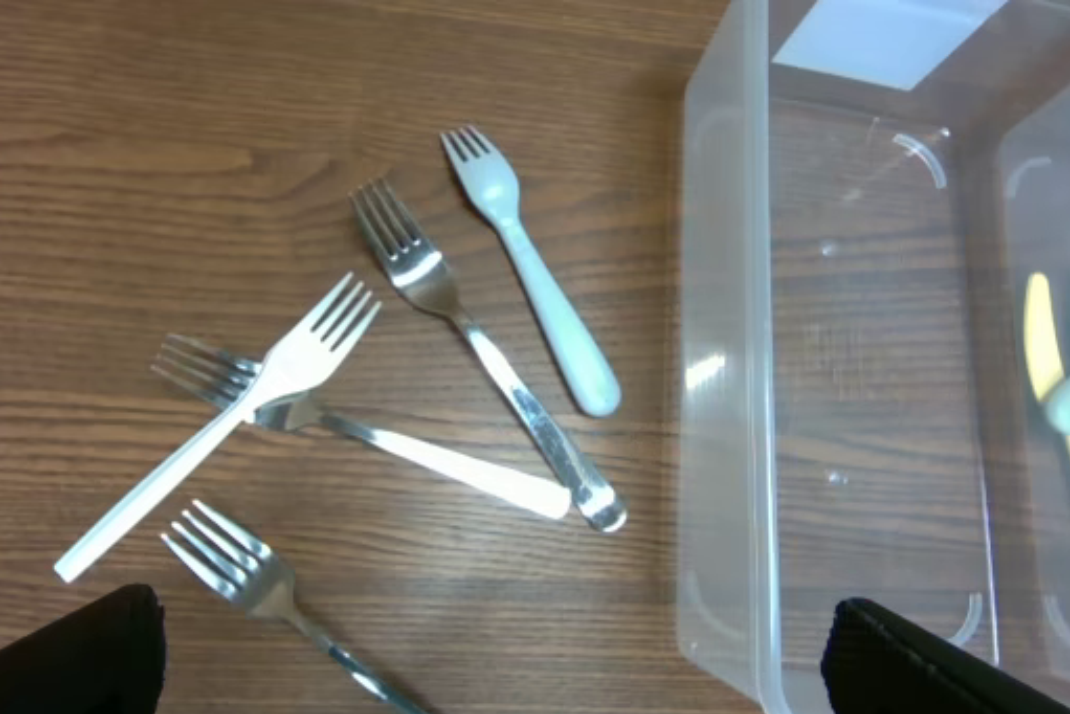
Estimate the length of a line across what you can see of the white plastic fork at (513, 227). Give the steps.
Actual span ≈ 15.8 cm
Opposite edges: (461, 127), (610, 411)
Span in pixels = √((610 − 461)² + (411 − 127)²) = 321 px
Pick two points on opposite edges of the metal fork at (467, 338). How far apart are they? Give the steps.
Actual span ≈ 19.8 cm
Opposite edges: (358, 189), (608, 530)
Span in pixels = √((608 − 358)² + (530 − 189)²) = 423 px
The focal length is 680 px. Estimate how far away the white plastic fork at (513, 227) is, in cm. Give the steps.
Depth = focal length × actual span / span in pixels = 680 × 15.8 / 321 = 33.5 cm
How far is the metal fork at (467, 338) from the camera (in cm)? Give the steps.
Depth = focal length × actual span / span in pixels = 680 × 19.8 / 423 = 31.8 cm
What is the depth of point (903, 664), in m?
0.08
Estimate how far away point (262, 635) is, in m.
0.28
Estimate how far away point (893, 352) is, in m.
0.35
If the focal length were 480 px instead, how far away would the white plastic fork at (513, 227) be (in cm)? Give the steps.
Depth = focal length × actual span / span in pixels = 480 × 15.8 / 321 = 23.6 cm
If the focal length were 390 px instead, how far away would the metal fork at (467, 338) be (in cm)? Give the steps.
Depth = focal length × actual span / span in pixels = 390 × 19.8 / 423 = 18.3 cm
